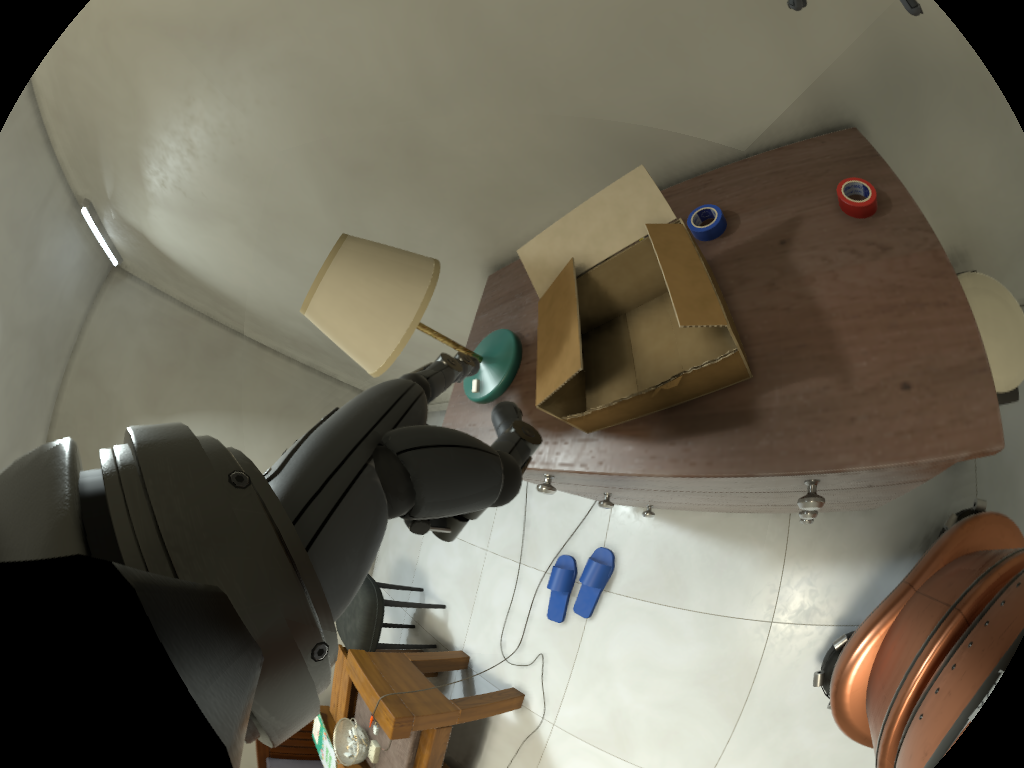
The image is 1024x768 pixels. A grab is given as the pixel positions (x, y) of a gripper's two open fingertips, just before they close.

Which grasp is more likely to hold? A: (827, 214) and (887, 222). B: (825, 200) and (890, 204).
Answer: B

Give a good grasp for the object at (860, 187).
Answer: [[830, 200], [884, 203]]

